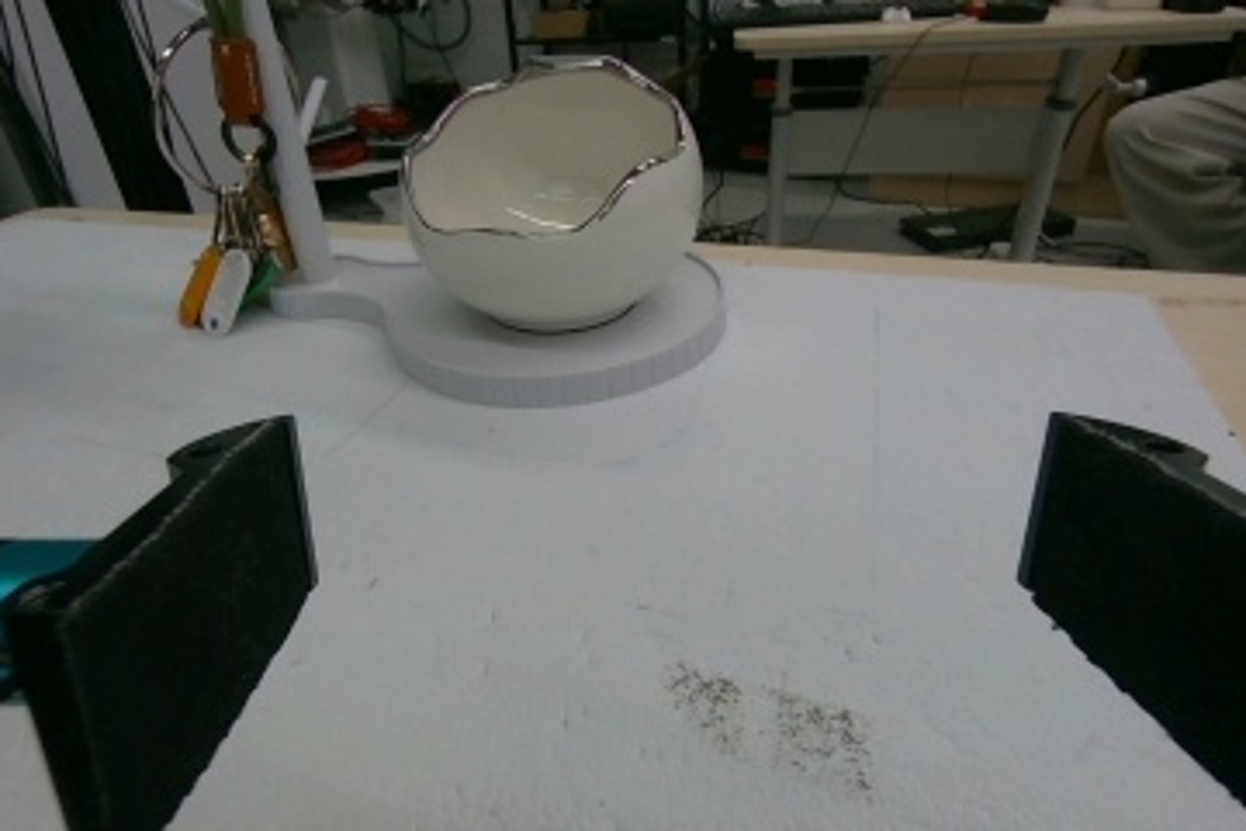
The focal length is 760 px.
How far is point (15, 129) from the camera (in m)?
1.503
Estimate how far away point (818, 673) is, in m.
0.199
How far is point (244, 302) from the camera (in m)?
0.412
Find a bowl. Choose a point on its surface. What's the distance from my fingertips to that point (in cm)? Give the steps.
Where the fingertips would meet: pixel (644, 457), depth ≈ 11.2 cm
Bowl: pixel (552, 167), depth ≈ 38.2 cm
Ahead = object depth − fingertip depth = 38.2 − 11.2 = 27.0 cm
Right of the fingertips ≈ -2.6 cm
Down from the fingertips ≈ -13.1 cm
Total distance = √(ahead² + right² + down²) = √(27.0² + (-2.6)² + (-13.1)²) = 30.1 cm
